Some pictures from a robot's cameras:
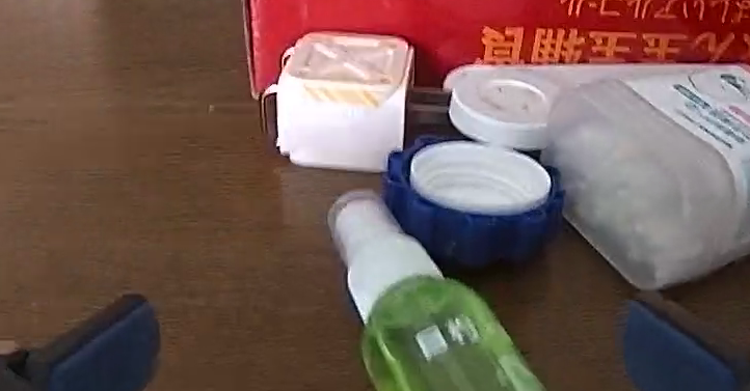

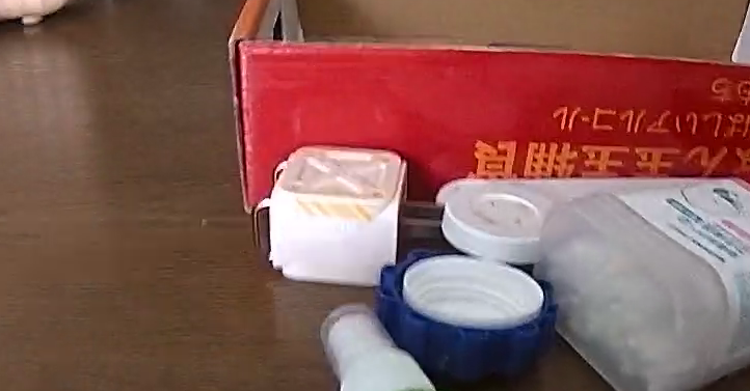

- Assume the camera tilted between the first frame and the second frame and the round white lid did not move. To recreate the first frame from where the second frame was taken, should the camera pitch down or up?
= down
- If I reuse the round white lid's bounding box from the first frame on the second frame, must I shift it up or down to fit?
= down
